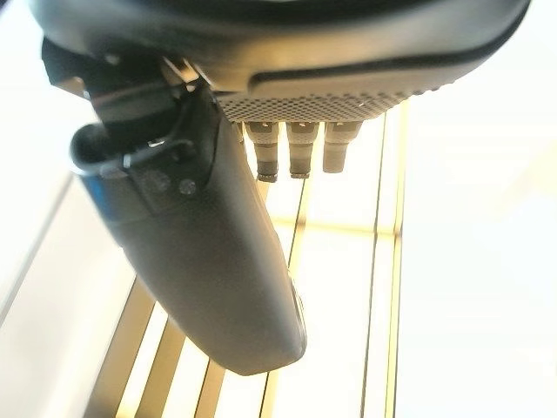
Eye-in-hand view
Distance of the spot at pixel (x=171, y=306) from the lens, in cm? 6.8cm.
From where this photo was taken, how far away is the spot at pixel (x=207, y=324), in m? 0.072m.
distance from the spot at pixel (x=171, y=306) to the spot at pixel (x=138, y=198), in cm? 3.1cm.
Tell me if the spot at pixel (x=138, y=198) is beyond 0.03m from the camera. Yes.
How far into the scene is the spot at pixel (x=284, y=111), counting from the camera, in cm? 7.5cm.
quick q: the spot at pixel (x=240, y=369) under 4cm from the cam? No.
